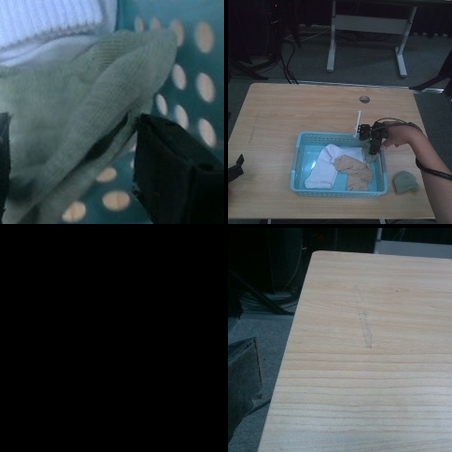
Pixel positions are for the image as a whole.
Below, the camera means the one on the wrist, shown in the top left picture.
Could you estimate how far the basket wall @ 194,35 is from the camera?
Roughly 4.3 inches.
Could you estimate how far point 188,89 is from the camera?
Roughly 4.6 inches.
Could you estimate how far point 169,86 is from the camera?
Roughly 5.1 inches.
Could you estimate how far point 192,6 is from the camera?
Roughly 4.2 inches.
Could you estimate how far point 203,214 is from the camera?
Roughly 3.0 inches.
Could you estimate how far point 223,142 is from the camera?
Roughly 4.2 inches.
